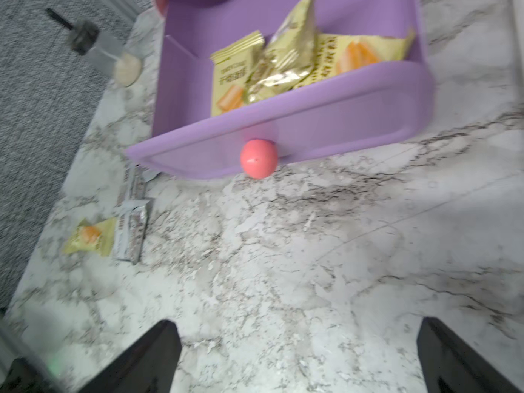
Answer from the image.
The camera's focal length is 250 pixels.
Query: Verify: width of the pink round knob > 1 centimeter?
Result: Yep
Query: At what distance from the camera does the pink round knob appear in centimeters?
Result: Depth: 15.3 centimeters.
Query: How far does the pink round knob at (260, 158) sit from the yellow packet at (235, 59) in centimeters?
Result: ~11.1 centimeters
